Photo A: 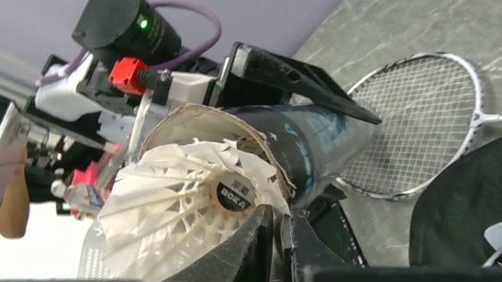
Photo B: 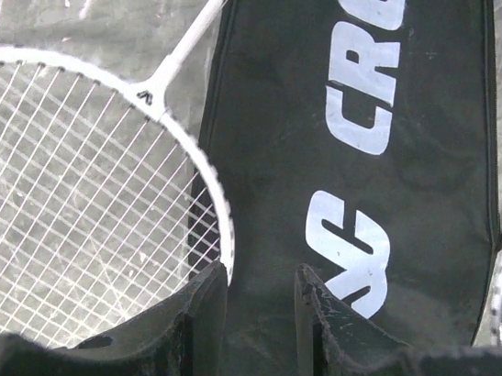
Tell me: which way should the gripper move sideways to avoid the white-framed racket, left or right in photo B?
right

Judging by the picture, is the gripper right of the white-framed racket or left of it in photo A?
left

